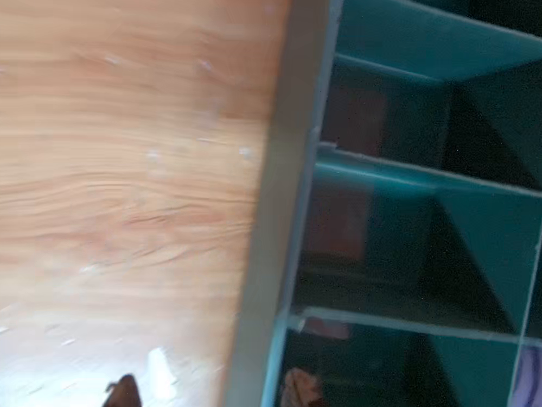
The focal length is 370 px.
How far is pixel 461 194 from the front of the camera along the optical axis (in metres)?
0.218

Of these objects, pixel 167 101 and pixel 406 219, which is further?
pixel 406 219

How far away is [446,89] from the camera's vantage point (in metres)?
0.235

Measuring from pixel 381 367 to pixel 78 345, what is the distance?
7.05 inches

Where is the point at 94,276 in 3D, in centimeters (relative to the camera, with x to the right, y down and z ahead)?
(-9.6, 3.7, 18.7)

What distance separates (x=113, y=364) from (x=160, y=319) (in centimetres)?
3.4

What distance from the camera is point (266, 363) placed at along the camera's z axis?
0.129 metres

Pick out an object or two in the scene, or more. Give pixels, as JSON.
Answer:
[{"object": "tray", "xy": [286, 149]}]

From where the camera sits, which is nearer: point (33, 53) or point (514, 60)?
point (33, 53)

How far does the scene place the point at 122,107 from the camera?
0.183 meters

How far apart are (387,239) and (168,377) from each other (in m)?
0.149

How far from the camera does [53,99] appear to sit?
172 millimetres

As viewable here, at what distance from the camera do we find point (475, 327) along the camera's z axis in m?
0.180

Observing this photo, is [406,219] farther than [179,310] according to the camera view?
Yes

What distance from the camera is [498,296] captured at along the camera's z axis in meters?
0.190

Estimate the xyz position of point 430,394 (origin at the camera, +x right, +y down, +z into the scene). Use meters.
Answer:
(0.084, 0.097, 0.221)

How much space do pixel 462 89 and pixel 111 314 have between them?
233 mm

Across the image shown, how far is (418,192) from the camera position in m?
0.237
